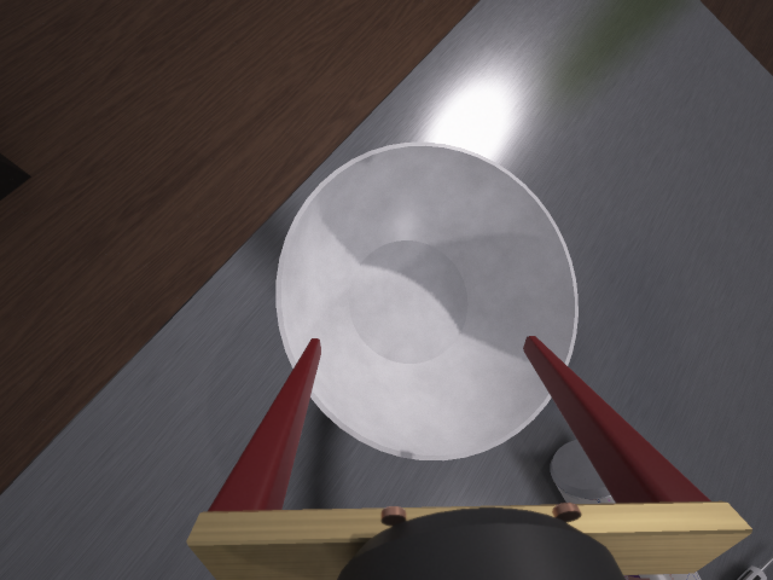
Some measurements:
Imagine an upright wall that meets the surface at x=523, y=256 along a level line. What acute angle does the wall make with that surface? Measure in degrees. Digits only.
24
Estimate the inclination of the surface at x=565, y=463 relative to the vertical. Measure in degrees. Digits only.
0
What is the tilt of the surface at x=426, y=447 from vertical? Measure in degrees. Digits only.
4
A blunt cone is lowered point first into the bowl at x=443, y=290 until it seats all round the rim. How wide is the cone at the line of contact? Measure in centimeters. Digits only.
21
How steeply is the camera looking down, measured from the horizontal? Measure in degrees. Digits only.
76
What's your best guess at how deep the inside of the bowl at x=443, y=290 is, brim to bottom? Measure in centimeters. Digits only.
8
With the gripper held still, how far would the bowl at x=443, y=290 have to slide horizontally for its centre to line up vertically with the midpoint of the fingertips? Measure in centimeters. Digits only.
5
